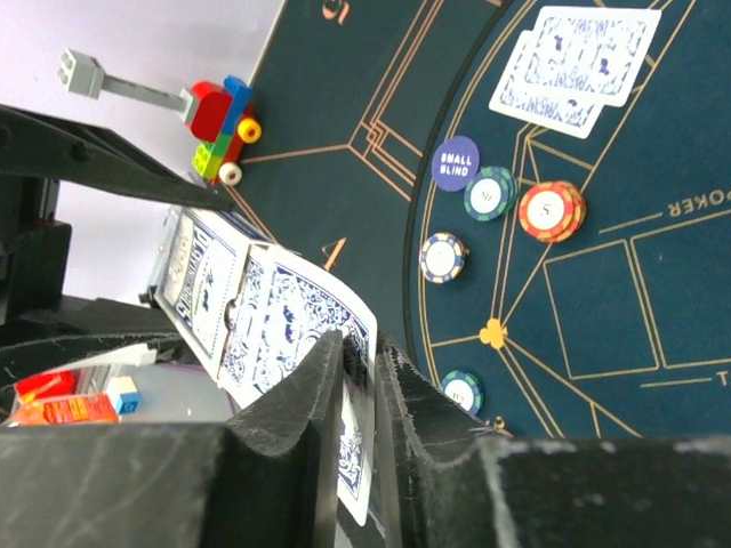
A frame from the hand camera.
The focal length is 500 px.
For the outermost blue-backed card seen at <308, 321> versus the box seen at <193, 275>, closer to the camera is the outermost blue-backed card.
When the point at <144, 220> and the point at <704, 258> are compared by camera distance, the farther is the point at <144, 220>.
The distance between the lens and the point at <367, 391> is one hundred thirty-four millimetres.
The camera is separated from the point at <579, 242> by three hundred sixty-two millimetres.
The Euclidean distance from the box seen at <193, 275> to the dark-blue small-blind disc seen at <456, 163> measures two hundred sixty-seven millimetres.
